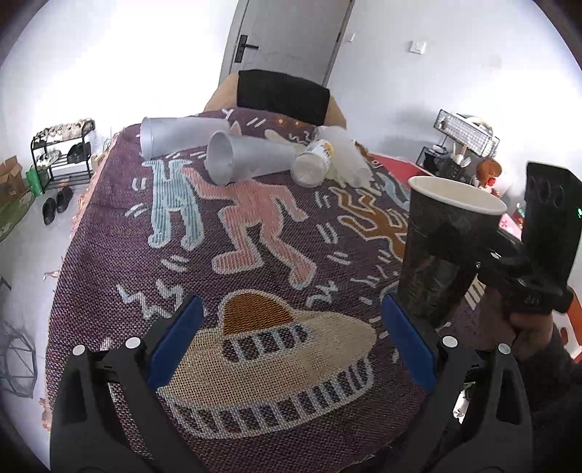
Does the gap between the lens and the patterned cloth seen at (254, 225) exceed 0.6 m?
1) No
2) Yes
1)
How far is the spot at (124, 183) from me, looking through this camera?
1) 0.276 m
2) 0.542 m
1)
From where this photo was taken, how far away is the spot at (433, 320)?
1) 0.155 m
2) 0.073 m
1)
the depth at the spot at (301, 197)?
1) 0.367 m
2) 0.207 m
1)
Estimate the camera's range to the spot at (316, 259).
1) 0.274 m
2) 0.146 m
1)
